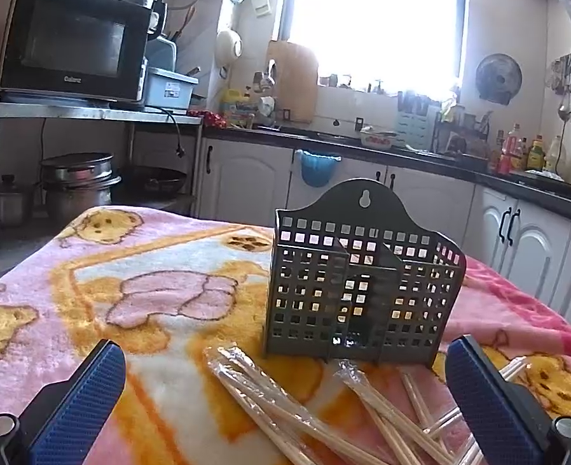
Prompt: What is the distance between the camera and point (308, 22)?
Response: ~216.6 centimeters

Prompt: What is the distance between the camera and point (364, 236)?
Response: ~39.5 centimeters

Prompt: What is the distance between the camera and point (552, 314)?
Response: ~51.4 centimeters

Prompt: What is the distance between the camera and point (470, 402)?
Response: ~8.7 centimeters

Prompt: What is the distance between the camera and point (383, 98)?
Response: ~211.7 centimeters

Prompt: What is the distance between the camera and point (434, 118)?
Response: ~206.4 centimeters

